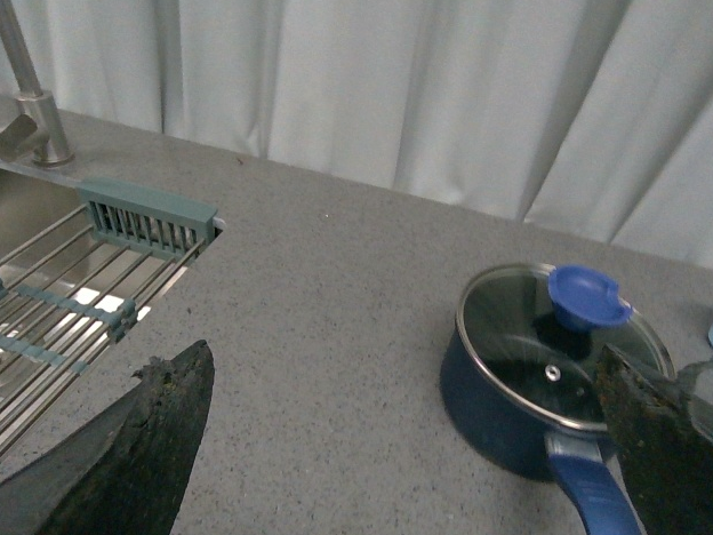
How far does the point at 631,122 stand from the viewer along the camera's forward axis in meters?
0.55

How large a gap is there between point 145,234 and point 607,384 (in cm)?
64.0

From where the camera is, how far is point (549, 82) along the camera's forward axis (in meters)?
0.54

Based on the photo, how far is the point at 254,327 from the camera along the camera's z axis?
0.45m

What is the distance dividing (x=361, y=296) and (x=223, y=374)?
17.0 centimetres

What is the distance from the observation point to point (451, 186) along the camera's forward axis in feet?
2.20

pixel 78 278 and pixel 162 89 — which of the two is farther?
pixel 162 89

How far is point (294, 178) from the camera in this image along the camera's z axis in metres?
0.69

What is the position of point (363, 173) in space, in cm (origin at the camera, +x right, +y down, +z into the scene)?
(1.1, -14.2, 69.2)

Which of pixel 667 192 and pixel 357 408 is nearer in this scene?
pixel 357 408

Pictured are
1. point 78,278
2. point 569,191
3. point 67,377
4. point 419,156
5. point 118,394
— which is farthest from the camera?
point 419,156

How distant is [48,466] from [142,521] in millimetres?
19

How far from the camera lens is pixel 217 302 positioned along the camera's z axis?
0.47 metres

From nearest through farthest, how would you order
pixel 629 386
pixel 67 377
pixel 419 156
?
pixel 629 386, pixel 67 377, pixel 419 156

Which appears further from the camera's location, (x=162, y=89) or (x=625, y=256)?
(x=162, y=89)

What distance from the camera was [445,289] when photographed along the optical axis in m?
0.53

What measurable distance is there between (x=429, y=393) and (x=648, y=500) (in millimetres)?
329

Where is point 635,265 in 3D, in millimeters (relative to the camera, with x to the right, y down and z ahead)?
(379, -2, 612)

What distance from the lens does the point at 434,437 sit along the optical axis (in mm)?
370

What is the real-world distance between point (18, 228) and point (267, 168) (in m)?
0.35

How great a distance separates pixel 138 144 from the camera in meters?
0.72

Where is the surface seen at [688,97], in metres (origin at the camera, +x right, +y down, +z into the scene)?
(0.387, -0.198, 0.529)

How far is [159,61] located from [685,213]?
78.1 centimetres
